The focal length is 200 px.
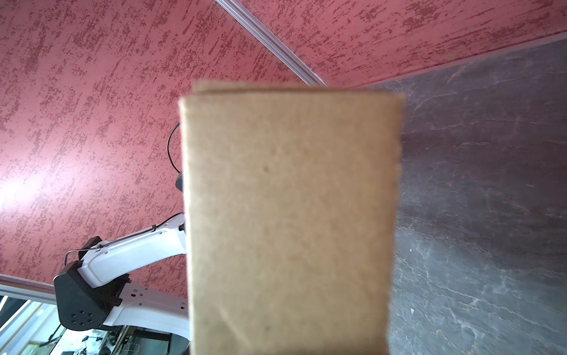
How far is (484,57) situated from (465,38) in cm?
4.9

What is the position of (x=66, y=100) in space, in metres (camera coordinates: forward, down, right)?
(0.567, -0.190, -0.608)

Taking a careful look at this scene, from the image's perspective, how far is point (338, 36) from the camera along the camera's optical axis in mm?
543

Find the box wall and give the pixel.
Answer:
(288, 215)

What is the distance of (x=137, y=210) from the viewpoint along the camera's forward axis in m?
0.675

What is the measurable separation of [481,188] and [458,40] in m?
0.291

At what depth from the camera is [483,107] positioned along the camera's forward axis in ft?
1.071

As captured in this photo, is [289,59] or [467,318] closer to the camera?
[467,318]

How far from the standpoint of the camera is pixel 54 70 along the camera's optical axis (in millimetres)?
548

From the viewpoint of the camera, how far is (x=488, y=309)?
0.752 ft

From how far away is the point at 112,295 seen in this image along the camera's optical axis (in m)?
0.374

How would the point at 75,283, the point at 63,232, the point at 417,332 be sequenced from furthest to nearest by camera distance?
1. the point at 63,232
2. the point at 75,283
3. the point at 417,332

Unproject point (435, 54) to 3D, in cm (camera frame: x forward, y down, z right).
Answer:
(44.1, -24.4, 34.5)

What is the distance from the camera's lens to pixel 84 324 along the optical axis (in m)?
0.348

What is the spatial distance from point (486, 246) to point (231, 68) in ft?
2.482

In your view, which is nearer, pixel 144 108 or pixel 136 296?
pixel 136 296

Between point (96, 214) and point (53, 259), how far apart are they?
175 mm

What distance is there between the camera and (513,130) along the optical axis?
0.281 meters
